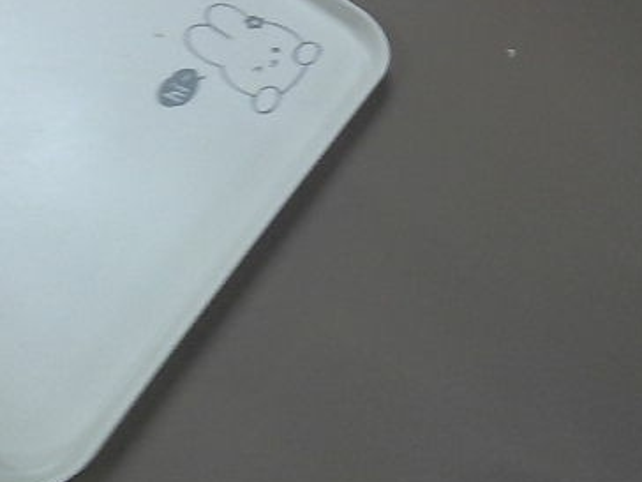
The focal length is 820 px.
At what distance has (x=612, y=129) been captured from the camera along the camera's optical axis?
469 millimetres

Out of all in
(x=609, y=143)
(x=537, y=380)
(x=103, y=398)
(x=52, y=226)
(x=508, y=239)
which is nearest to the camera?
(x=103, y=398)

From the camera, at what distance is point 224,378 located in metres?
0.349

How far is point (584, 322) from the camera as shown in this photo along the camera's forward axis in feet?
1.330

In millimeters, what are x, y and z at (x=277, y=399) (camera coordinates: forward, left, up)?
(350, 18, -67)

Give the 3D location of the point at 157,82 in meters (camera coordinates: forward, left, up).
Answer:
(0.406, 0.082, 0.080)

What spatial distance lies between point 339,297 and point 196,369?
0.243 ft

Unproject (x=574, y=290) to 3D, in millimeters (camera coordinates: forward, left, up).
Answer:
(412, -125, -24)

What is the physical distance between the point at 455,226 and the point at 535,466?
11.7 centimetres

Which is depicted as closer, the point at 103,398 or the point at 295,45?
the point at 103,398

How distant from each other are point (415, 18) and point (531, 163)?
10.9 cm

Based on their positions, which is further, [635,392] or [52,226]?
[635,392]

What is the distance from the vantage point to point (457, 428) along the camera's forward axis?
1.196 ft

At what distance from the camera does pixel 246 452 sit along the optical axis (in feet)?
1.107

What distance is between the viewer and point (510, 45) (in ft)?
1.574

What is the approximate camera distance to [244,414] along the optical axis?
13.54 inches

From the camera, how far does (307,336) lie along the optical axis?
1.203 feet

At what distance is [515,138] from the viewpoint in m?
0.448

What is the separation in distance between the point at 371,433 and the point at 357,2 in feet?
0.804

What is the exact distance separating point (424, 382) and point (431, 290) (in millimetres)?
45

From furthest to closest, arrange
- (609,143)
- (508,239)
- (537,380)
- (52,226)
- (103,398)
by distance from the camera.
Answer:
(609,143)
(508,239)
(537,380)
(52,226)
(103,398)

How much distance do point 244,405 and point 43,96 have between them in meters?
0.175

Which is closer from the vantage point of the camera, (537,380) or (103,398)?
(103,398)
